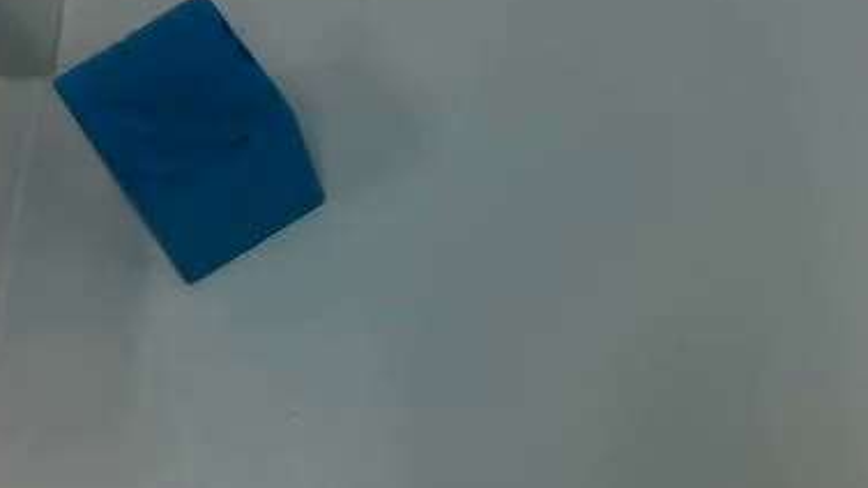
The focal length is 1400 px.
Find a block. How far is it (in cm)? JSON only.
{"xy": [187, 136], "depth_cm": 37.7}
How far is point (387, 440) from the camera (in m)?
0.396
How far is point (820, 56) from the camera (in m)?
0.439
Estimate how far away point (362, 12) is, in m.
0.453
